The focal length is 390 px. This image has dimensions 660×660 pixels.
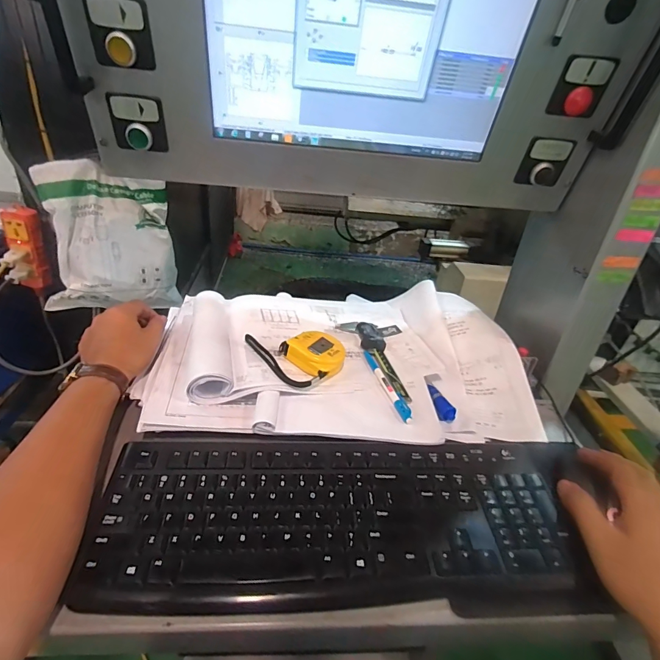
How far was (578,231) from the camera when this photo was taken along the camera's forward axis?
53.8 centimetres

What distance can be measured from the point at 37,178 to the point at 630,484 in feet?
2.908

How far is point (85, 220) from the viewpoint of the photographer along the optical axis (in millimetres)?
663

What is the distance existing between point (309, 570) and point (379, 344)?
0.320 meters

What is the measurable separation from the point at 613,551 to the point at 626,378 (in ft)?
3.430

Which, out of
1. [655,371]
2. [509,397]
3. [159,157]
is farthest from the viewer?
[655,371]

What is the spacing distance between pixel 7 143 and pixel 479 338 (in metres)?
0.913

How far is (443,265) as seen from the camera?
5.924ft

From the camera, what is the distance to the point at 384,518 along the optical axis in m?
0.360

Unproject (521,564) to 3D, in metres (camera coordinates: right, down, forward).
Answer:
(0.167, 0.205, 0.342)

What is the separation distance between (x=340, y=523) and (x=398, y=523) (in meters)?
0.054

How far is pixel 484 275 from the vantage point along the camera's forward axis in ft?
4.983

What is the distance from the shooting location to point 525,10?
41.4 centimetres

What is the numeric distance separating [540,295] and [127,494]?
60.5 cm

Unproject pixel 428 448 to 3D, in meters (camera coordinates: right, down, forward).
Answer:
(0.107, 0.130, 0.427)

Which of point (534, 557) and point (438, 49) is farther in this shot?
point (438, 49)

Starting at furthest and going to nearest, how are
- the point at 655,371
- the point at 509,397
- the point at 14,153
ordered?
the point at 655,371
the point at 14,153
the point at 509,397

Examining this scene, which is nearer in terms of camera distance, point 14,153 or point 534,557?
point 534,557

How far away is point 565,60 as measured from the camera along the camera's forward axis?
44.1 cm

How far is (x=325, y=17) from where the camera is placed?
1.326ft

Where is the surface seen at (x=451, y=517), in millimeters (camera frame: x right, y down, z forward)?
(114, 177, 368)

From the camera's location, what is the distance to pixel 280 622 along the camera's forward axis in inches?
12.04

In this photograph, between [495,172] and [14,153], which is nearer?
[495,172]
